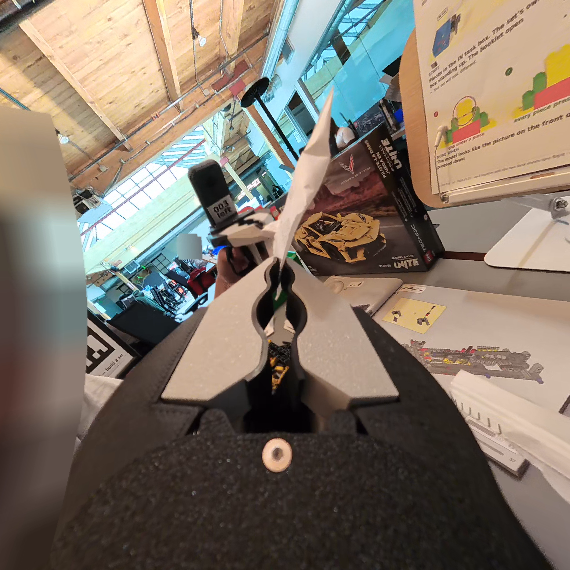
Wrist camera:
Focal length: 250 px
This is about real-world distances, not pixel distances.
d(the spot at pixel (345, 60), the spot at pixel (490, 491)): 6.08 m
sensor-to-spot at pixel (45, 75) distance: 2.75 m
the spot at pixel (361, 67) distance to camera: 4.18 m
